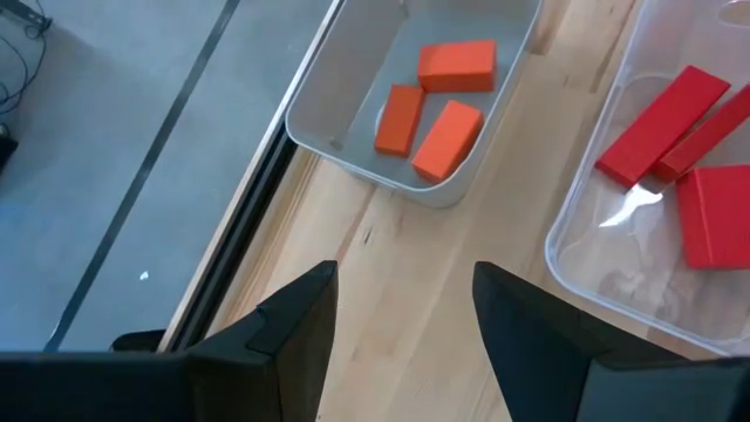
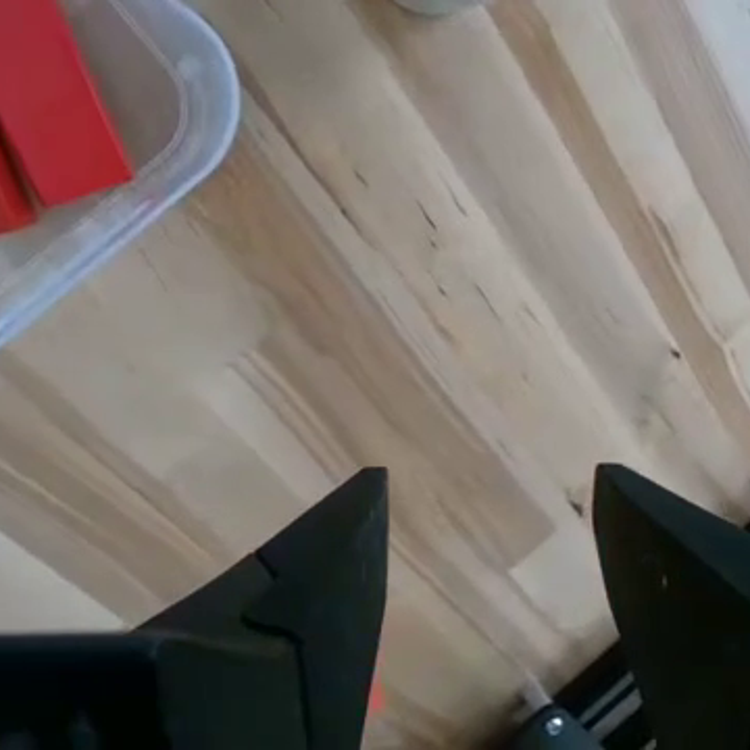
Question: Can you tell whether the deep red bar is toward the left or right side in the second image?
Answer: left

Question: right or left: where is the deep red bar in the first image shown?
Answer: right

